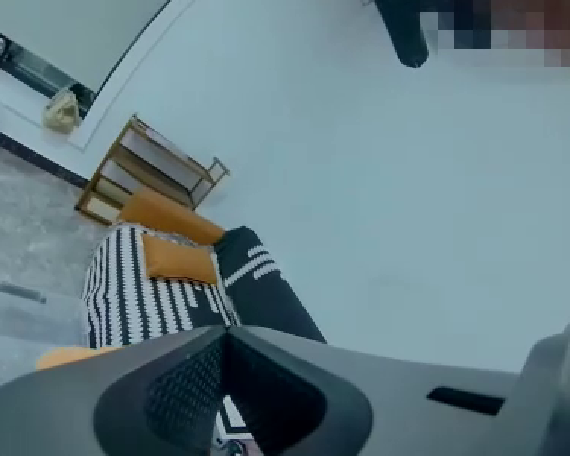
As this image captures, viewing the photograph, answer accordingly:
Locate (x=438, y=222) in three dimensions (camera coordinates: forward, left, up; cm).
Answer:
(89.1, -62.3, 1.4)

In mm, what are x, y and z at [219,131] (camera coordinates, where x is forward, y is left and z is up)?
(1530, 454, 703)

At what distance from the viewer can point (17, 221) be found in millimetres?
652

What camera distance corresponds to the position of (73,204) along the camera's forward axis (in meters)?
1.06

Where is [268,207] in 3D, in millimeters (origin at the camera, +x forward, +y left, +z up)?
(1361, 97, 121)

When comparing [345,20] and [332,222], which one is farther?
[345,20]

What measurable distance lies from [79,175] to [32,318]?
3.649ft

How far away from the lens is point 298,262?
1.14 metres

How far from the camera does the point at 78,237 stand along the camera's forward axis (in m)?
0.96

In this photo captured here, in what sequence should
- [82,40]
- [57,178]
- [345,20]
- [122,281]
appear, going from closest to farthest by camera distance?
[122,281]
[82,40]
[57,178]
[345,20]

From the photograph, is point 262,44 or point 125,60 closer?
point 125,60

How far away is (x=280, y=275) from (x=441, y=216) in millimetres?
746

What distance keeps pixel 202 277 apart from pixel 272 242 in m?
0.45

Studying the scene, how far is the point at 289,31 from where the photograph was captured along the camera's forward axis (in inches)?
52.35

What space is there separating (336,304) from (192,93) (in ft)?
4.85

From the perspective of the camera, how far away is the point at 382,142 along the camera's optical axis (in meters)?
1.14

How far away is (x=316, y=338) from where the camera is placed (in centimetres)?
90.8

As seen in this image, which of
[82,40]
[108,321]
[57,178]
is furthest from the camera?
[57,178]

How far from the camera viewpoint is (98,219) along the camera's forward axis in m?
1.15

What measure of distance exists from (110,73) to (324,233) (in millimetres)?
1619

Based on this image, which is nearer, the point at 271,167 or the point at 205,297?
the point at 205,297

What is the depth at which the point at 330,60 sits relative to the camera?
1.56m

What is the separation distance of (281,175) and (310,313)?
0.81 m
